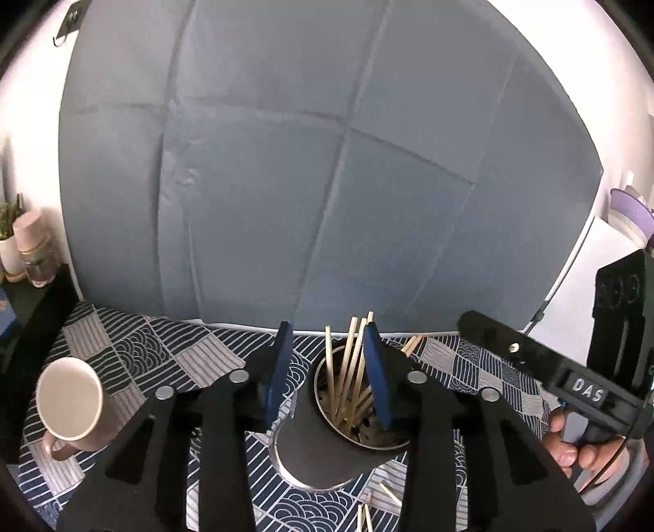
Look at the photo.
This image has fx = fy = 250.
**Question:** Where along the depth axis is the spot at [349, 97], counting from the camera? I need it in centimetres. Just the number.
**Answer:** 22.0

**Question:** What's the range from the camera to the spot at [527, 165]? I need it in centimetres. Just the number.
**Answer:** 30.0

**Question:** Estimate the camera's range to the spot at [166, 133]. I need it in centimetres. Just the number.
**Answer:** 20.1

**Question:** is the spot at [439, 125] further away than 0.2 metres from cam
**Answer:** yes

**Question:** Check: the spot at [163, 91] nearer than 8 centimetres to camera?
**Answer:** no

